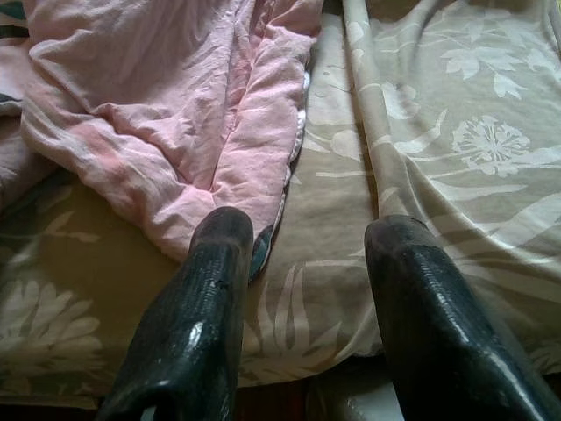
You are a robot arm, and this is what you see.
The z-distance from the camera to the spot at pixel (311,367) is ten inches.
Along the camera's viewing axis, the spot at pixel (253,148) is ten inches out.
The distance from the camera to the spot at pixel (535,251) is nine inches.
The distance between the camera and the spot at pixel (472,209) comes out to ten inches.
The estimated depth of the spot at pixel (329,96) from the camera is eleven inches.
The camera sees the spot at pixel (150,98) at a depth of nine inches.
The photo places the spot at pixel (295,122) at a depth of ten inches.
The segment joining the spot at pixel (329,96) and the spot at pixel (295,122) has a length of two inches.
